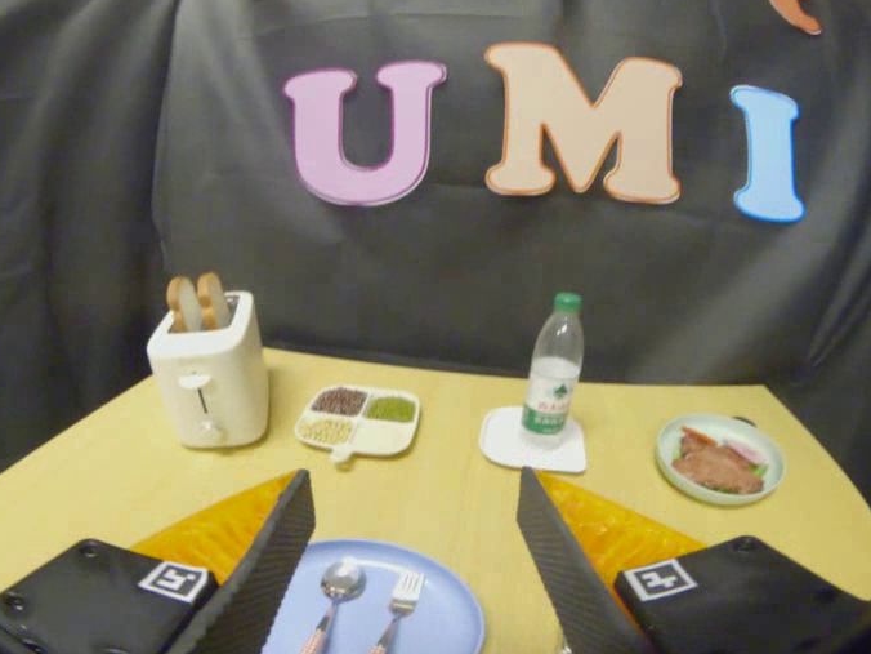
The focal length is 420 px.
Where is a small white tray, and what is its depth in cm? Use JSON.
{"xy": [382, 437], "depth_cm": 51.7}
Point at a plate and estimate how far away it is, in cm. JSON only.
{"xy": [719, 427], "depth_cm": 50.3}
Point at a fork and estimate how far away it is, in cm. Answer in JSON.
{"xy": [403, 599], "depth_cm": 28.0}
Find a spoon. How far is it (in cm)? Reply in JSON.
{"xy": [342, 579], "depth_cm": 29.4}
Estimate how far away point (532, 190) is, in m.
0.663
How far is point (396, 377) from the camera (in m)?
0.704
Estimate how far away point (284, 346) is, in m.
0.862
